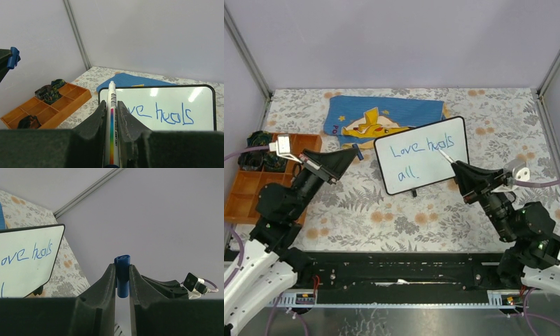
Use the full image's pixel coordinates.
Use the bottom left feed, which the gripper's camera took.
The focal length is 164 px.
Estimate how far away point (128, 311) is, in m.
0.870
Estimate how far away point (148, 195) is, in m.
0.886
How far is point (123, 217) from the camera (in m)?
0.908
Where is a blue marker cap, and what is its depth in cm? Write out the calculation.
Pixel: (122, 277)
Endpoints: (122, 255), (122, 297)
Size in the image = 297 - 255 = 42 px
True size: about 3.6 cm
Distance = focal length * true size / size in the image = 164 * 3.6 / 42 = 14.1 cm
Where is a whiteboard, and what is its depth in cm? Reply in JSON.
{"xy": [13, 271], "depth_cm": 35.3}
